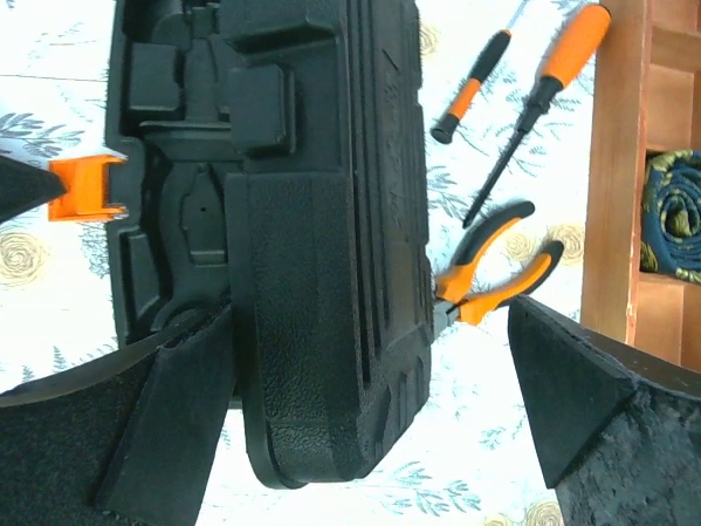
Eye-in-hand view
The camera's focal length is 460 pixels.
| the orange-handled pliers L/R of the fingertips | right |
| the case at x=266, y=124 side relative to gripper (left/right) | left |
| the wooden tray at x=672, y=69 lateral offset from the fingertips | right: 23.2cm |
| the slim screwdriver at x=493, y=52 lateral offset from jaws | right: 8.0cm |
